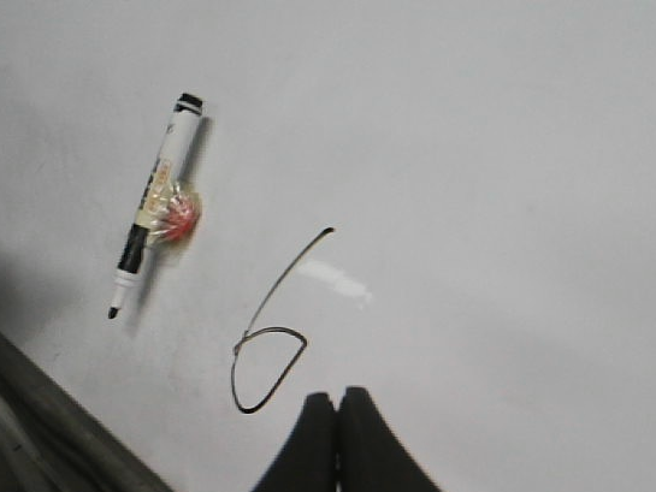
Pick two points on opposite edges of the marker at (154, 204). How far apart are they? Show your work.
Actual size: about 14.2 cm
Opposite edges: (113, 318), (193, 96)
Size in the image = sqrt((193 - 113)^2 + (318 - 96)^2) = 236 px
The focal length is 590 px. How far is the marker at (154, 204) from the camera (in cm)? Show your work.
Depth = focal length * actual size / size in the image = 590 * 14.2 / 236 = 35.5 cm
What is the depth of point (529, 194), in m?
0.24
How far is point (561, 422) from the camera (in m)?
0.22
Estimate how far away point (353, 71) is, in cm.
30.5
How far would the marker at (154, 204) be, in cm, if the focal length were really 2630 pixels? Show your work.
Depth = focal length * actual size / size in the image = 2630 * 14.2 / 236 = 158.2 cm
